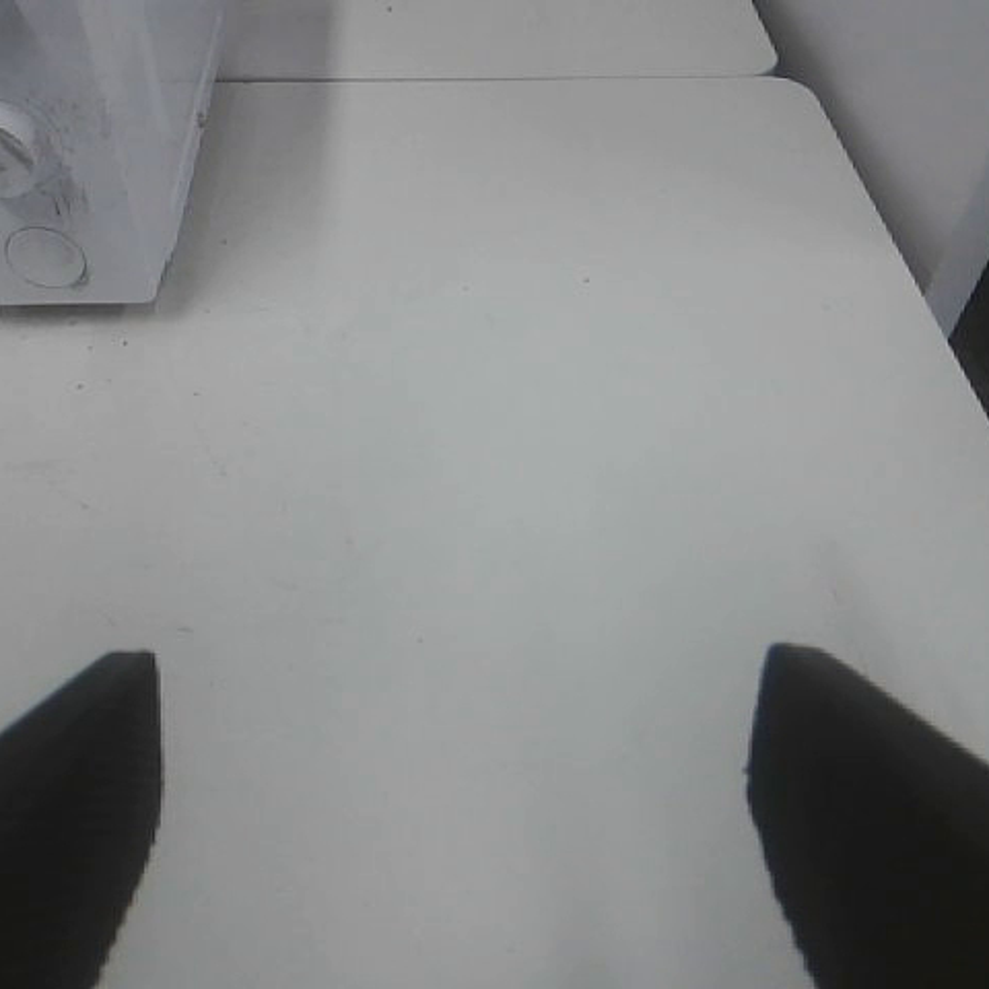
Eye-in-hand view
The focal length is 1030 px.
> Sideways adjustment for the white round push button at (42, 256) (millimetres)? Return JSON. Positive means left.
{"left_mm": 189}
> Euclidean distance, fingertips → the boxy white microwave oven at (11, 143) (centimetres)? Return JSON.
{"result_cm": 39.3}
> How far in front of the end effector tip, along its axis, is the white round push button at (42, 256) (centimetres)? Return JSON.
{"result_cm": 39.6}
